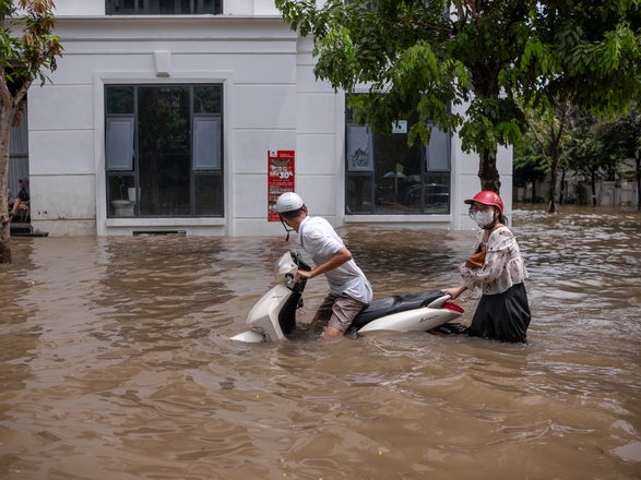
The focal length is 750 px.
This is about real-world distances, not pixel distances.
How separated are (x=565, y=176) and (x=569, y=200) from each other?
195 centimetres

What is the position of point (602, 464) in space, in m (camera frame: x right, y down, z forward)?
(1.41, 1.12, 3.76)

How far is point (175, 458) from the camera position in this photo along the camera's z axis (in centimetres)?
388

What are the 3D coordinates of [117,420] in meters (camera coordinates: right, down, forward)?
(-1.20, 1.06, 4.45)

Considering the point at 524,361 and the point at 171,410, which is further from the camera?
the point at 524,361

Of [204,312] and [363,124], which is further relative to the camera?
[363,124]

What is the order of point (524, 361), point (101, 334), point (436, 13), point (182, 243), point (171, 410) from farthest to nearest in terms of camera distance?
point (182, 243), point (436, 13), point (101, 334), point (524, 361), point (171, 410)

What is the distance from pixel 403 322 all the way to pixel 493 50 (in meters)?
6.08

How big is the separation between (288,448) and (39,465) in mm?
1258

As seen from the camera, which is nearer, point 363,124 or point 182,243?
point 363,124

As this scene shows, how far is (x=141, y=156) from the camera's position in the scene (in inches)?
679

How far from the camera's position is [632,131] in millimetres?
34002

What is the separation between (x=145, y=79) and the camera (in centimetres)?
1704

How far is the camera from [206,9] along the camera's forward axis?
17361 millimetres

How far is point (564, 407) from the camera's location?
181 inches

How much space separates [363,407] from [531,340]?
8.12 feet

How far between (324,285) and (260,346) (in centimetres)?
389

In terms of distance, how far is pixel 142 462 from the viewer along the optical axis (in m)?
3.84

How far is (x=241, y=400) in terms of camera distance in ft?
15.9

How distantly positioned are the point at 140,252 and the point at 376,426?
33.1 ft

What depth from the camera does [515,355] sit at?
5943 millimetres

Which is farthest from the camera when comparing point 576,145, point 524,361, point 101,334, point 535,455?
point 576,145

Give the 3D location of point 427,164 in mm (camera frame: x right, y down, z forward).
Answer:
(2616, -1855, 18436)
